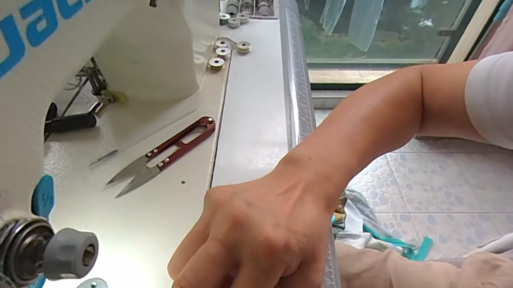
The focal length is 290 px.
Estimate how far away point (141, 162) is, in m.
0.282
